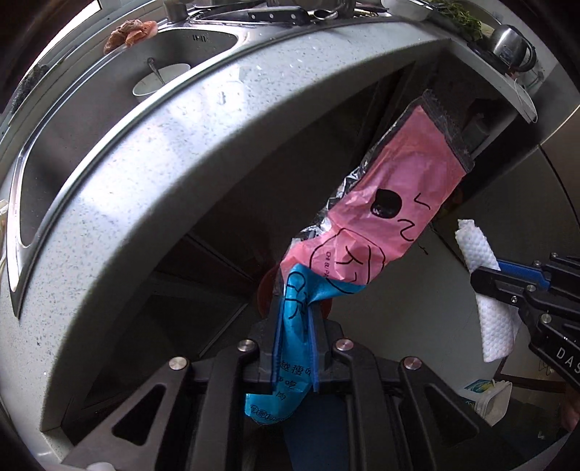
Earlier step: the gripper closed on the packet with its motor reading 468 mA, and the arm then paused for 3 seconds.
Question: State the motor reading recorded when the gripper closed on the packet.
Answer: The motor reading was 468 mA when the gripper closed on the packet.

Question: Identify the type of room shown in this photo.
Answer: A kitchen

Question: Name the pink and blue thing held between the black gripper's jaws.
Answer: A plastic packet

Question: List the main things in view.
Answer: A pink and blue plastic packet in a black gripper, a speckled counter, a metal sink with a white cup or bowl in it, a kettle, and another robot arm holding something white are in view.

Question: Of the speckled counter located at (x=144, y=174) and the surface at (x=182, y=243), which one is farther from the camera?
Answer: The surface at (x=182, y=243)

